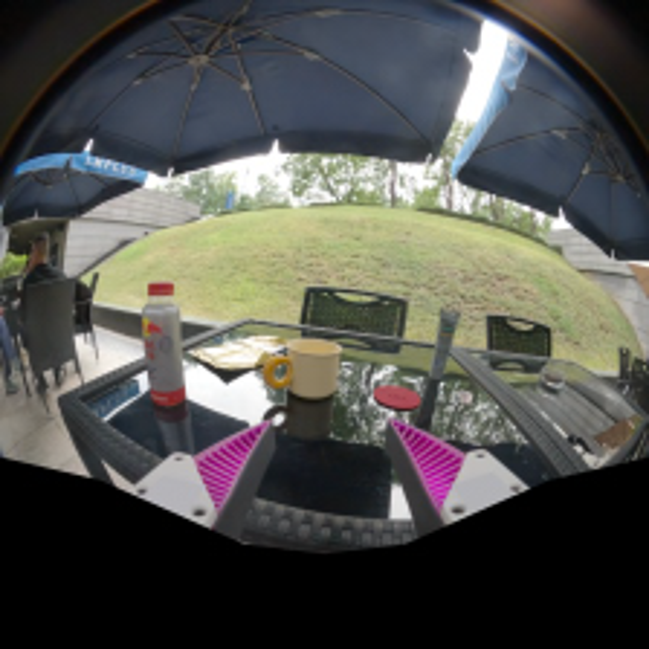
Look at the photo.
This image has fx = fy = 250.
depth of the white bottle at (166, 349):
0.29 metres
depth of the yellow mug at (308, 372):
0.39 metres
depth of the point at (337, 366):
0.41 metres
depth of the point at (378, 126):
1.38 metres
depth of the point at (531, 241):
3.86 metres
depth of the point at (433, 412):
0.38 metres
